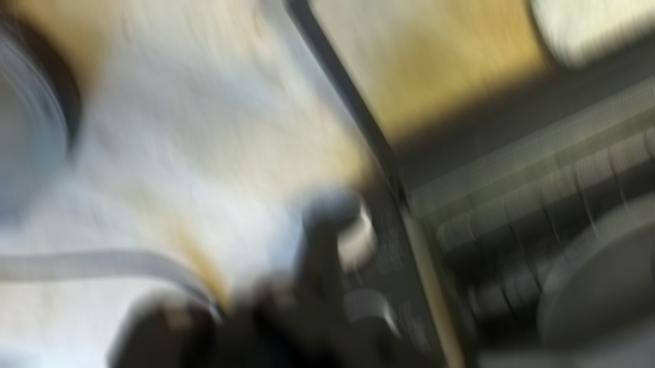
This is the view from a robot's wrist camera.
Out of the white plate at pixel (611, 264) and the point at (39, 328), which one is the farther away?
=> the point at (39, 328)
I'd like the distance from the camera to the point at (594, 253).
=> 0.359 m
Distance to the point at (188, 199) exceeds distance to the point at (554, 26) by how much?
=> 0.077 m
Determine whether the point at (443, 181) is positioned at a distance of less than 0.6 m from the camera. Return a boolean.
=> true
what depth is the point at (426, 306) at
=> 0.326 m
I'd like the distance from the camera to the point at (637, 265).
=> 0.368 m
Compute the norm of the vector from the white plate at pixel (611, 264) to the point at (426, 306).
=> 0.134 m
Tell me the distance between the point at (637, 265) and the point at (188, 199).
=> 0.314 m
